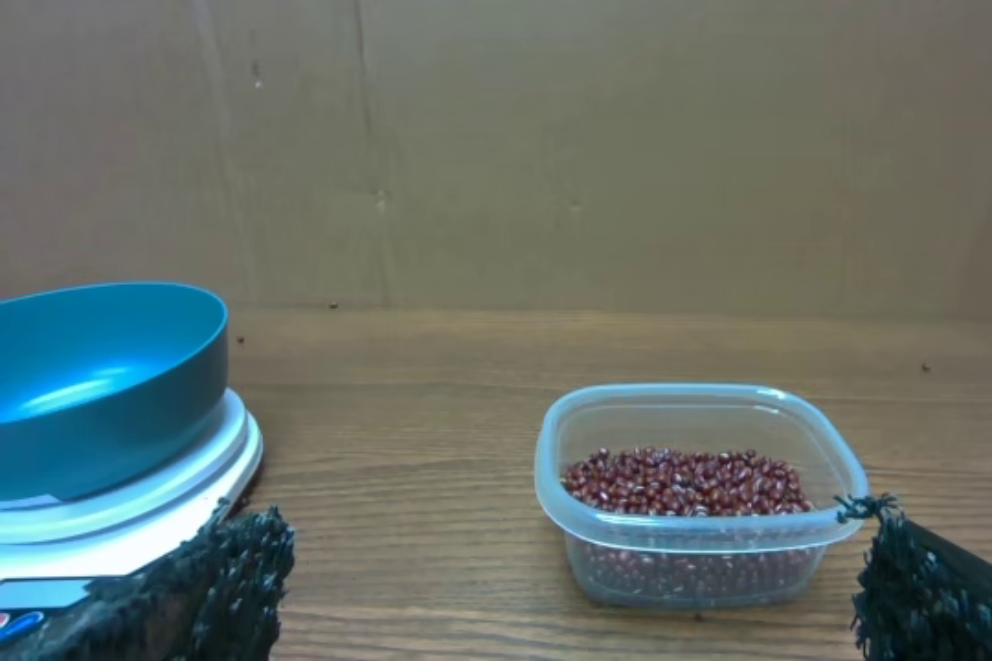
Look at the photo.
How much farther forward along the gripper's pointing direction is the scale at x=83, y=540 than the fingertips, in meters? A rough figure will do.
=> 0.15 meters.
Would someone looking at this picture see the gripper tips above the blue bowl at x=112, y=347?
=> No.
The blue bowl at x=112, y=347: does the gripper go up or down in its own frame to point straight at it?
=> Down.
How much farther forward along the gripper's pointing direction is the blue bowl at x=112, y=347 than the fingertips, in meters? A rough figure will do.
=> 0.28 meters.
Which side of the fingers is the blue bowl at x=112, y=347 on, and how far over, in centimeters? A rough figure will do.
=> 32 centimeters to the left.
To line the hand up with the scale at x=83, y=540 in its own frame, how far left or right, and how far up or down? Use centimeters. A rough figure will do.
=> 25 centimeters to the left / 15 centimeters down.
